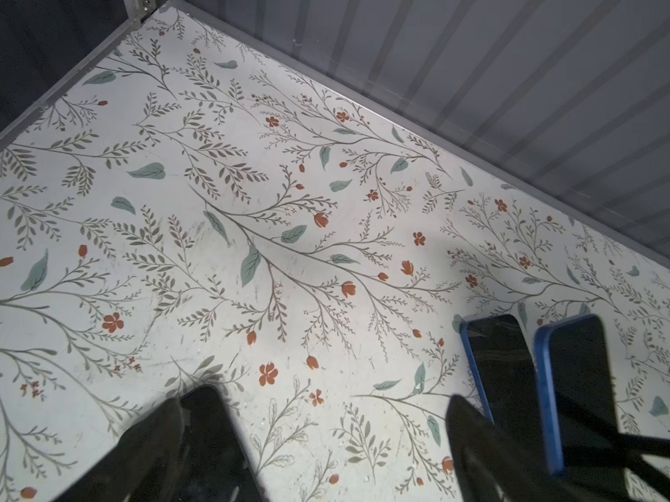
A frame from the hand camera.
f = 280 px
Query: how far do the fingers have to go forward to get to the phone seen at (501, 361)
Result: Looks like 14.3 centimetres.
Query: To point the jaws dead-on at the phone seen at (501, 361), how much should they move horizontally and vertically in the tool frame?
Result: In the end effector's frame, pointing the fingers straight at the phone seen at (501, 361) calls for a shift of 19.0 centimetres right and 13.2 centimetres down.
